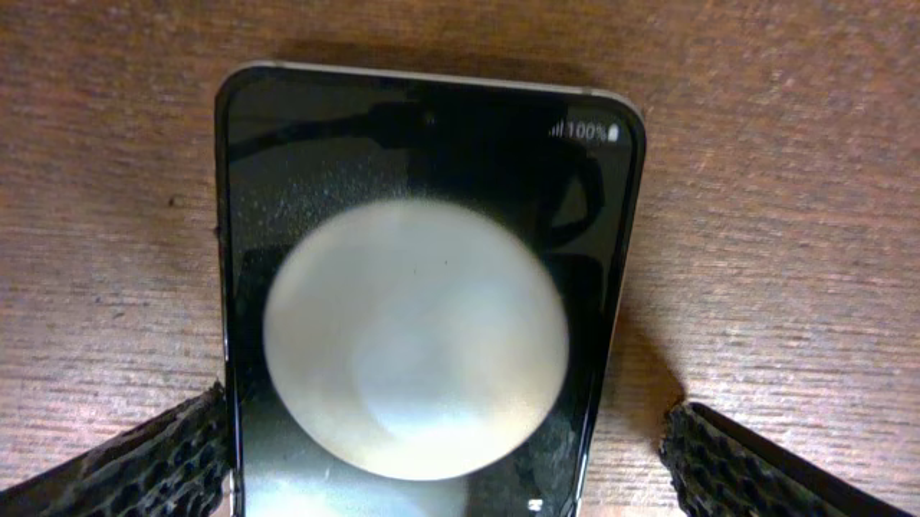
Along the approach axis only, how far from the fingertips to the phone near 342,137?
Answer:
0.9 cm
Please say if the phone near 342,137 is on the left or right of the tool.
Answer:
left
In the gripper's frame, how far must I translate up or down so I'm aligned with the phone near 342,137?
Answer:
up by 5.6 cm
